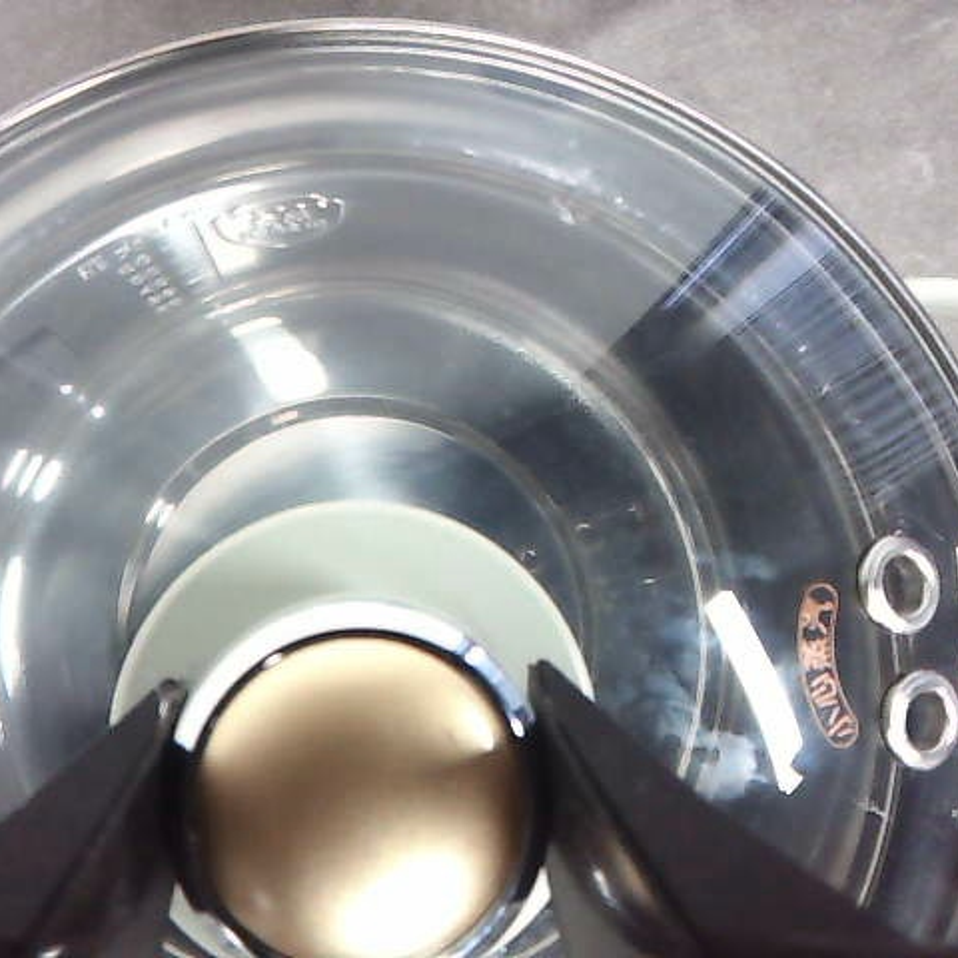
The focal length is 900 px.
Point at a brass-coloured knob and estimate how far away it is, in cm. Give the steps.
Position in the image: (366, 797)
Edges: (196, 796), (527, 796)
Apparent span = 527 − 196 = 331 px
Real span ≈ 3.4 cm
Distance from the camera = focal length × real span / apparent span = 900 × 3.4 / 331 = 9.2 cm
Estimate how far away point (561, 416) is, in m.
0.248
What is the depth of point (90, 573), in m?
0.229
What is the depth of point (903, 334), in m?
0.168
